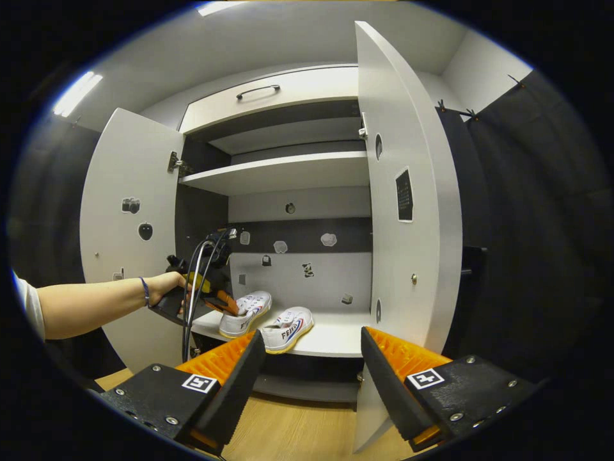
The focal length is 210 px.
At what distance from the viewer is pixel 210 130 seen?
1.507 feet

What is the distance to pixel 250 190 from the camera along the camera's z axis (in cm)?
63.5

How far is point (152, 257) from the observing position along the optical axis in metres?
0.361

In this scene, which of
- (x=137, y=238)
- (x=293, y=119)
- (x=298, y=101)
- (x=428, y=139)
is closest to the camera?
(x=428, y=139)

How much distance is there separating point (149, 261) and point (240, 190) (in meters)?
0.379

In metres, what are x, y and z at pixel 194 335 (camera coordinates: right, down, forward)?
(-0.325, 0.338, 0.440)

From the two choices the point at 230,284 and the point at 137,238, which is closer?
the point at 137,238

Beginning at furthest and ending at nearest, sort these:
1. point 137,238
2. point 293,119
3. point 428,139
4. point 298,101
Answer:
point 293,119 → point 298,101 → point 137,238 → point 428,139

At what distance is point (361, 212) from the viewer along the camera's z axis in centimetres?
61.1

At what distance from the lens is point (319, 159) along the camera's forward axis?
38.8cm

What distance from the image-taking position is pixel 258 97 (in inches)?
15.87

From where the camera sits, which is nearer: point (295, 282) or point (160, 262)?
point (160, 262)

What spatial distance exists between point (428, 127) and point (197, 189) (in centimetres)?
59.8

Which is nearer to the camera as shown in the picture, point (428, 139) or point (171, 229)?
point (428, 139)

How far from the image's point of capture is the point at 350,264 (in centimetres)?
61.4

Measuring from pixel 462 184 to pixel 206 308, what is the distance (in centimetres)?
113.3

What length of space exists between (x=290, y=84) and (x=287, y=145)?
278 mm

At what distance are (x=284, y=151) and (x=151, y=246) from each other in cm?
53.9

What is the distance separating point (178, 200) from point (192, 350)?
18.82 inches

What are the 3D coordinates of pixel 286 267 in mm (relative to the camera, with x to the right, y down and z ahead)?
(-69, 140, 655)

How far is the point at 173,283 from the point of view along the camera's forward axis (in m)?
0.285

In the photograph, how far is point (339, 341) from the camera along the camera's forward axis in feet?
1.282

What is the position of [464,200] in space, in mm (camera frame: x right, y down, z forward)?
(676, -152, 674)
